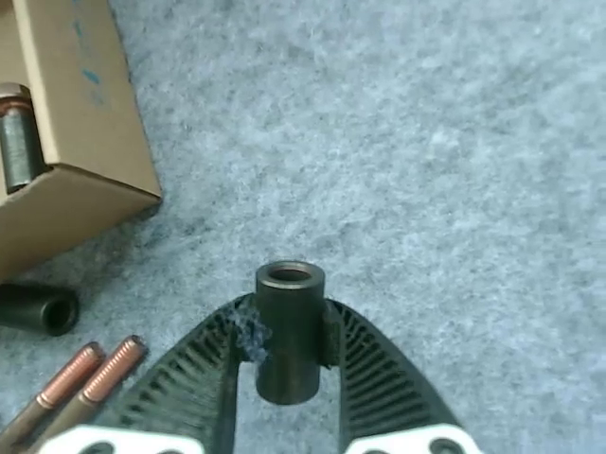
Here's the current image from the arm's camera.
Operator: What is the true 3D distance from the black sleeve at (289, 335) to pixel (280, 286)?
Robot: Roughly 0.013 m.
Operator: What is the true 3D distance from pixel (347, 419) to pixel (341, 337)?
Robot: Roughly 0.026 m.
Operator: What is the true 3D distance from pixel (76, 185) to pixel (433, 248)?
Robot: Roughly 0.119 m.
